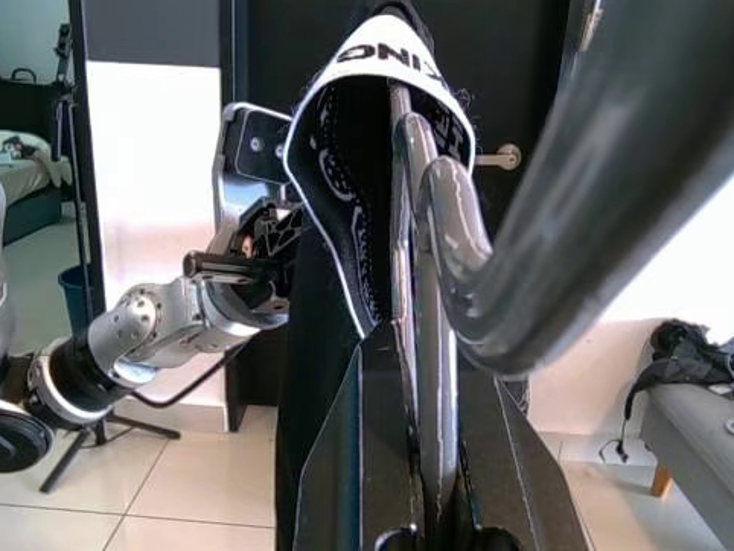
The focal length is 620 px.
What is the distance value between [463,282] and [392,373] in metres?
0.019

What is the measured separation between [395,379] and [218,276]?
0.289 metres

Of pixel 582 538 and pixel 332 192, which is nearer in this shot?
pixel 582 538

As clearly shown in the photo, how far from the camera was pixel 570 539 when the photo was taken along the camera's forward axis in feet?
0.215

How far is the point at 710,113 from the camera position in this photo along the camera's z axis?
0.172ft

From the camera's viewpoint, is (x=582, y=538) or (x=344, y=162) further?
(x=344, y=162)

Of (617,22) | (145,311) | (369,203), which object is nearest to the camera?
(617,22)

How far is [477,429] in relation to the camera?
0.074m

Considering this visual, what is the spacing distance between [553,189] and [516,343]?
16 millimetres

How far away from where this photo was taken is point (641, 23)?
0.053 m

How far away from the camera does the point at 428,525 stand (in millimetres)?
70

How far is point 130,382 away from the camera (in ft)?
1.418

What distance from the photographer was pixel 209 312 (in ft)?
1.239

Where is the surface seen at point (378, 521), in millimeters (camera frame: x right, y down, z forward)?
(1, 25, 64)

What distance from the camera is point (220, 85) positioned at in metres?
1.363

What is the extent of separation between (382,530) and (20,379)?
435mm

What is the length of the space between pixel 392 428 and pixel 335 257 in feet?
0.192

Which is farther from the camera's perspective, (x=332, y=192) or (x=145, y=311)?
(x=145, y=311)

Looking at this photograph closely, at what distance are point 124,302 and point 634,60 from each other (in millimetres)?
411

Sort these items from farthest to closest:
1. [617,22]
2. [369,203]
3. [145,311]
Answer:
[145,311] → [369,203] → [617,22]

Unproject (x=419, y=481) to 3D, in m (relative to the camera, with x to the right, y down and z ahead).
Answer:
(0.006, 0.023, 0.070)

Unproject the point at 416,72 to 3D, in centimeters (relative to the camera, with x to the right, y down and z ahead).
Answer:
(1.0, -4.0, 11.8)

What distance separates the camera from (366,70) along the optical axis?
116mm
